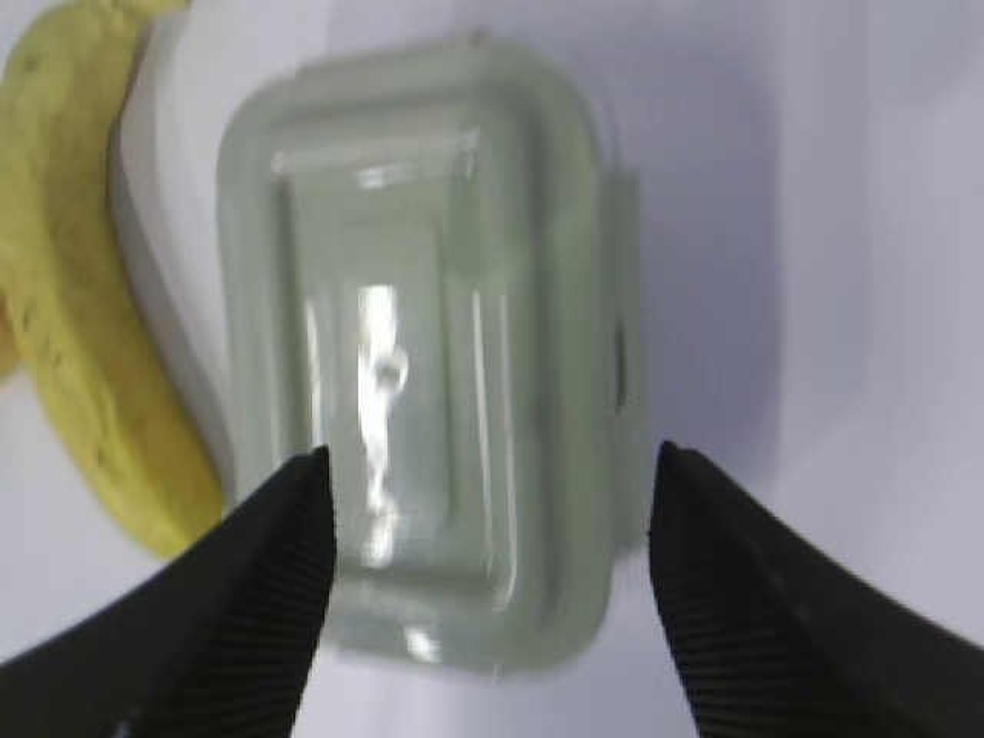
the lunch box z-depth:
176 mm
the lunch box width:
112 mm
depth reading for the banana:
256 mm
